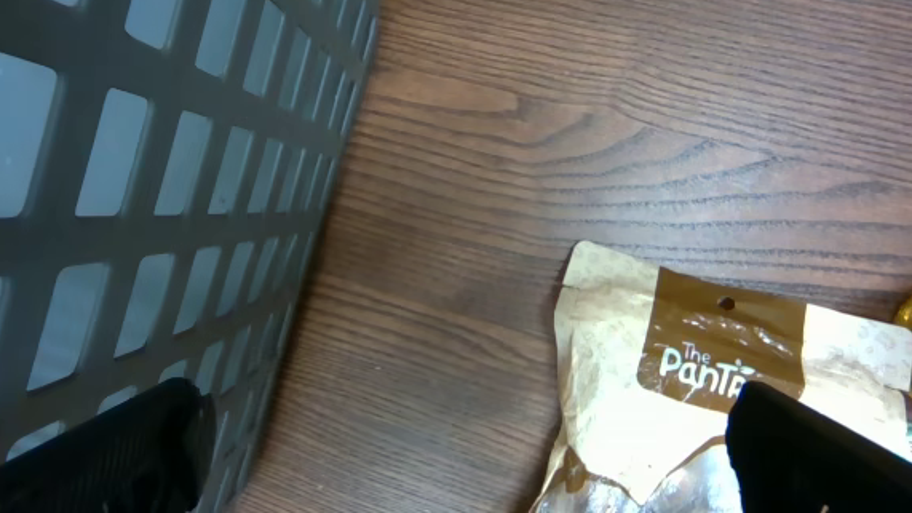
### How far does the hand have to reach forward to get level with the grey plastic basket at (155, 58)? Tell me briefly.
I'd say 2.4 inches.

### Before approaching the grey plastic basket, how far must I move horizontally and vertically to be lined up? Use a full sentence.
Move the gripper 2.9 inches to the left and 2.1 inches up.

### how much to nudge the hand left or right for the packet
Tell me briefly.
About 3.9 inches to the right, I think.

### In the approach direction, what's the distance between the fingertips and the packet? Tell me briefly.
It's 4.8 inches.

